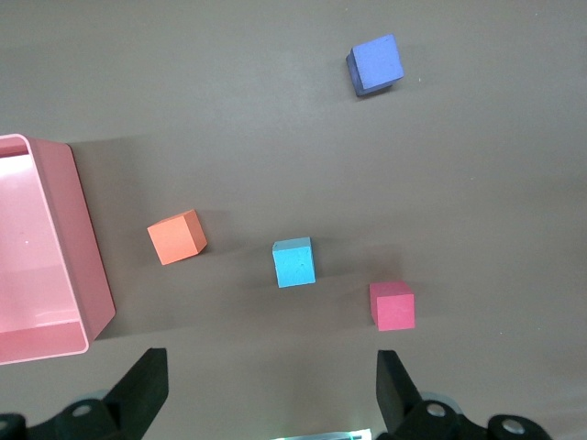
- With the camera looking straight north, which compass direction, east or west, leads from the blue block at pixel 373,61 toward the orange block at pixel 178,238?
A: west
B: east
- A: west
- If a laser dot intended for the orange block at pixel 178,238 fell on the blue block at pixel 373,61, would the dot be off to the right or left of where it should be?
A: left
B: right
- B: right
